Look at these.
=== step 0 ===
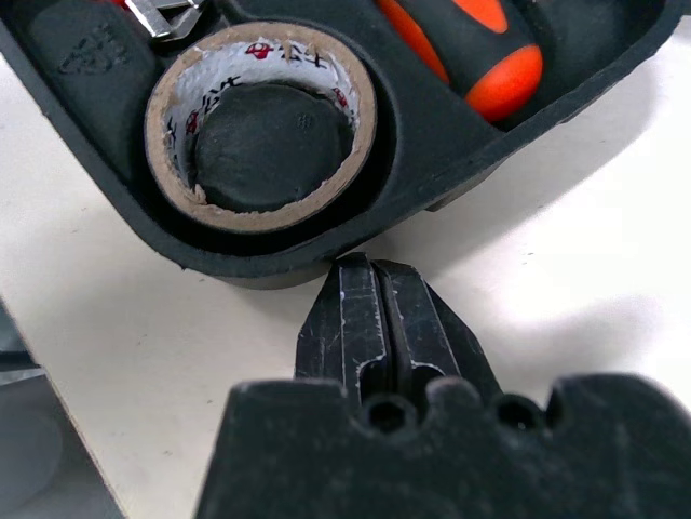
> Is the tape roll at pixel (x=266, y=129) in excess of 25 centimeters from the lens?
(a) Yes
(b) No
(b)
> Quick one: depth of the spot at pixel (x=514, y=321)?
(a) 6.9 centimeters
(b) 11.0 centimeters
(b)
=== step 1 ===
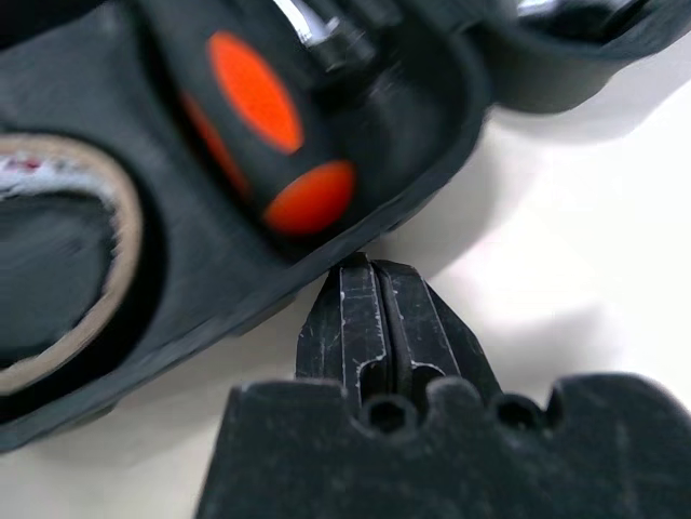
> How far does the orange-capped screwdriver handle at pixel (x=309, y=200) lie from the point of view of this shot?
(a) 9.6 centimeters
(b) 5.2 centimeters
(a)
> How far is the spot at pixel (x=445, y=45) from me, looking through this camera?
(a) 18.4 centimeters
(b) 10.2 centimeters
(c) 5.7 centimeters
(b)
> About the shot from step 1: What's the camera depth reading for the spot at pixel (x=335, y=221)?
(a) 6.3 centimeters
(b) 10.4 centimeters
(b)
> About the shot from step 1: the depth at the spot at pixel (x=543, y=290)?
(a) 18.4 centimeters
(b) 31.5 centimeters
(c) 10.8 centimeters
(c)
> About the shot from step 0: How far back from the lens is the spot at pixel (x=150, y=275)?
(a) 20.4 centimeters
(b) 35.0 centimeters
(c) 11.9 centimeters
(c)
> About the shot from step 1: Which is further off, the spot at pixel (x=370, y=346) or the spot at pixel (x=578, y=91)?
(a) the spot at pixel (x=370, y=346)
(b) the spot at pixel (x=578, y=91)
(b)
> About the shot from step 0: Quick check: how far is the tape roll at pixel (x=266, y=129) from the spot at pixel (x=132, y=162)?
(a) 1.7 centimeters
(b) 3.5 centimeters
(b)
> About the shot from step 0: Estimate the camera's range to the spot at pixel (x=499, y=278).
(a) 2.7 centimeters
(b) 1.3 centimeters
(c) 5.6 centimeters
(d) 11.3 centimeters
(d)
